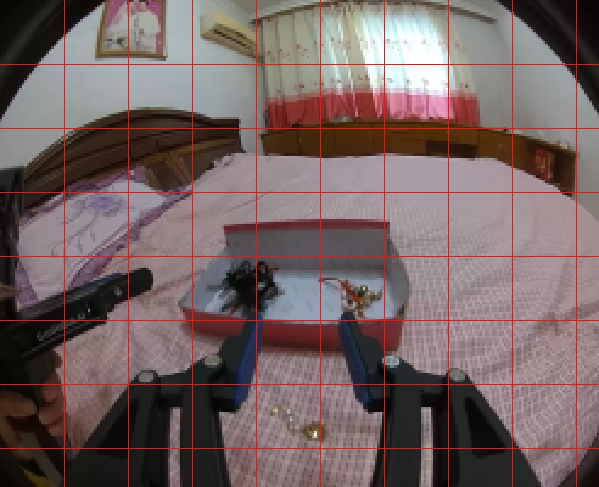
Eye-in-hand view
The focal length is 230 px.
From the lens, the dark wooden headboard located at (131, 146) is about 831 mm away.
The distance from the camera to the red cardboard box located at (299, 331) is 225 mm.
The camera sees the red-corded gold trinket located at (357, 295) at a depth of 295 mm.
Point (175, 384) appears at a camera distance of 65 mm.
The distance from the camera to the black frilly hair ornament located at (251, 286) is 299 mm.
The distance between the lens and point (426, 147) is 1766 mm.
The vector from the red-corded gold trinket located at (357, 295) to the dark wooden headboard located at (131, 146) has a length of 1254 mm.
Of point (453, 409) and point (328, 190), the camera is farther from point (328, 190).
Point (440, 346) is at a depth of 203 mm.
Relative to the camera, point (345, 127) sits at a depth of 1910 mm.
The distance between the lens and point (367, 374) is 73 mm.
